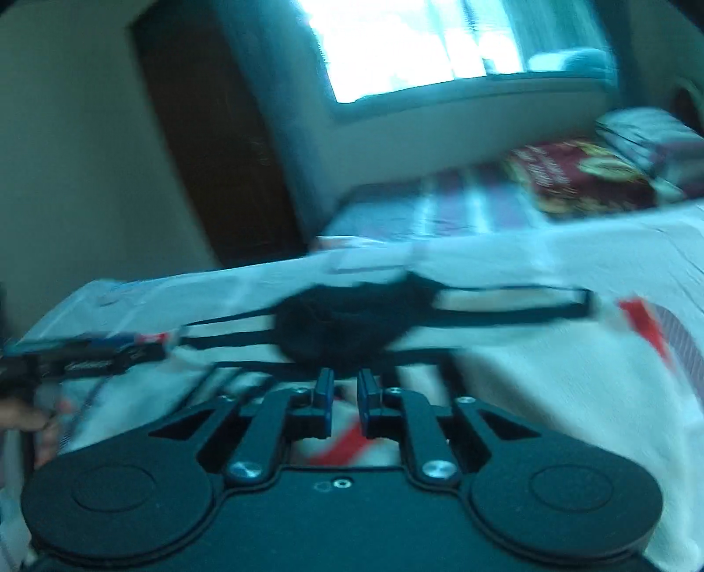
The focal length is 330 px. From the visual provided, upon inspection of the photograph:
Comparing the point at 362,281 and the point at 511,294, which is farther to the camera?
the point at 362,281

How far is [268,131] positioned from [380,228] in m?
1.041

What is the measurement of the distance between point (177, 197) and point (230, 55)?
1.013 m

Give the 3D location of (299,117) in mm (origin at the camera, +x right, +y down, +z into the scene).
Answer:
(-254, -957, 1479)

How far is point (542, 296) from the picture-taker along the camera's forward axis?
21.6 cm

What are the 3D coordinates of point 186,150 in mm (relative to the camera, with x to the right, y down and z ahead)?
(-1065, -1002, 1786)

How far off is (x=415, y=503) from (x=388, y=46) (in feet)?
6.323

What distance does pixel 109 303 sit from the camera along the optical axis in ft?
1.757

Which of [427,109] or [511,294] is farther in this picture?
[427,109]

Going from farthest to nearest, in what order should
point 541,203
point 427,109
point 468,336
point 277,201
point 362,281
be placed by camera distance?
point 277,201
point 427,109
point 541,203
point 362,281
point 468,336

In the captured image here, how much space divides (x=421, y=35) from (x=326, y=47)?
1.691 ft

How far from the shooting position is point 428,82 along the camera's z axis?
140.8 cm

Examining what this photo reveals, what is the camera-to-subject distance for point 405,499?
52 millimetres

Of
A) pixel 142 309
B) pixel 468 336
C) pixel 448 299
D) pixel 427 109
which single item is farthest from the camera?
pixel 427 109

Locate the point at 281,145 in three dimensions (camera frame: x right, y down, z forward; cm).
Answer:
(-36.2, -84.0, 158.2)

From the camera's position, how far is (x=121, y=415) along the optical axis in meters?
0.254

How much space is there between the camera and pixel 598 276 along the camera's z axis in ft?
0.702

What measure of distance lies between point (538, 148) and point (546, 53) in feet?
3.866

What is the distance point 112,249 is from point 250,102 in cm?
115.1

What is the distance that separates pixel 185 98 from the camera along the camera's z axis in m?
1.568

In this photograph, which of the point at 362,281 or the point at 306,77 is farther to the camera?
the point at 306,77

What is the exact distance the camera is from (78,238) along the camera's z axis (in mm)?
1295

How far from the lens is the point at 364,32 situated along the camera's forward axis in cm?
131.7
